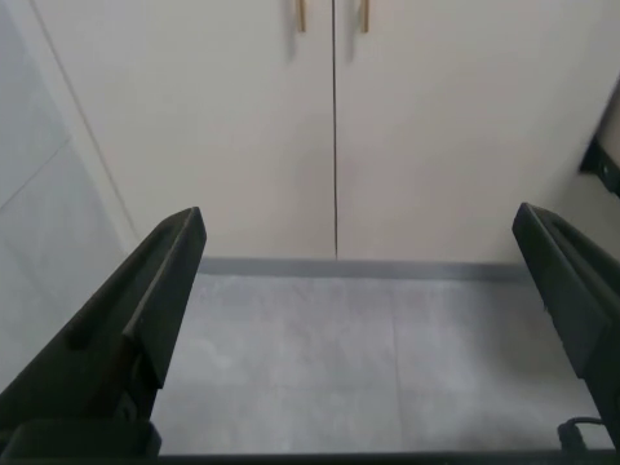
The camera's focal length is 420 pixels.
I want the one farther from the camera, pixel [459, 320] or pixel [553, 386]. pixel [459, 320]
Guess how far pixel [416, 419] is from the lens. roughly 669 mm
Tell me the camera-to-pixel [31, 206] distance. roughly 577 mm
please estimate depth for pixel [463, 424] roughly 658 mm
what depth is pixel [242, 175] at roughly 672 mm
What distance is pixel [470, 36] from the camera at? roughly 500 mm
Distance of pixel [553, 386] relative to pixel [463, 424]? roughly 177 mm
